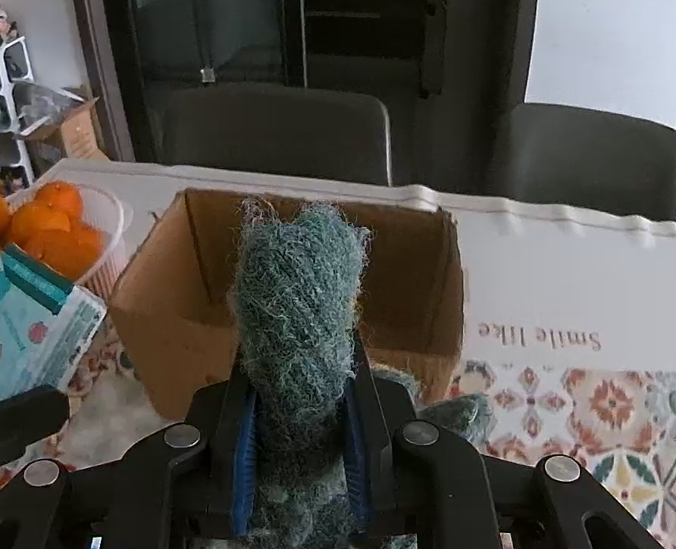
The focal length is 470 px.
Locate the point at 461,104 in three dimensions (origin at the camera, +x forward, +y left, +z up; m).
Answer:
(1.591, -0.461, 0.609)

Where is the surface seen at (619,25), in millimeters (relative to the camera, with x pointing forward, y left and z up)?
(1069, -870, 709)

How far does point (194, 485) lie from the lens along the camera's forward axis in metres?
0.072

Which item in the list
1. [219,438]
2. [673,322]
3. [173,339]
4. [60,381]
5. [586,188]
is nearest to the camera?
[219,438]

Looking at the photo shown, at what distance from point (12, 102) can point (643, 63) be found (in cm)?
225.2

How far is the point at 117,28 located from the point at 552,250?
1.649 m

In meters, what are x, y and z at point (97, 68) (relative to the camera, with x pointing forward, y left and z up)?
(1.449, 0.892, 0.756)

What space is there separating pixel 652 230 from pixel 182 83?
62.50 inches

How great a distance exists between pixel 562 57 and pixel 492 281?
105.3cm

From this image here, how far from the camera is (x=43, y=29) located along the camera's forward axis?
135.2cm

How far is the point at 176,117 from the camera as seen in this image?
26.89 inches

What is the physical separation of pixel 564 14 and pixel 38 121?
184.0 centimetres

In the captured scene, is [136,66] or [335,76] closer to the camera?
[136,66]

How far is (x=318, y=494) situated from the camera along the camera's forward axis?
0.319ft

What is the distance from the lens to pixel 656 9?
99.7 centimetres

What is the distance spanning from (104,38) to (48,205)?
1.382 meters

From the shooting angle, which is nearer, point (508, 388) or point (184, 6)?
point (508, 388)

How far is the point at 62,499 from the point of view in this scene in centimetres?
6.1

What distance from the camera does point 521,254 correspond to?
0.555 meters

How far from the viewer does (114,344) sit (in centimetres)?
44.4

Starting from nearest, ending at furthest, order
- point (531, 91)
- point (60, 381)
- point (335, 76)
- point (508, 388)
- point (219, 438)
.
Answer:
1. point (219, 438)
2. point (60, 381)
3. point (508, 388)
4. point (531, 91)
5. point (335, 76)

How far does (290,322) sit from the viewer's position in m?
0.091

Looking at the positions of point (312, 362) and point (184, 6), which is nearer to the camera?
point (312, 362)
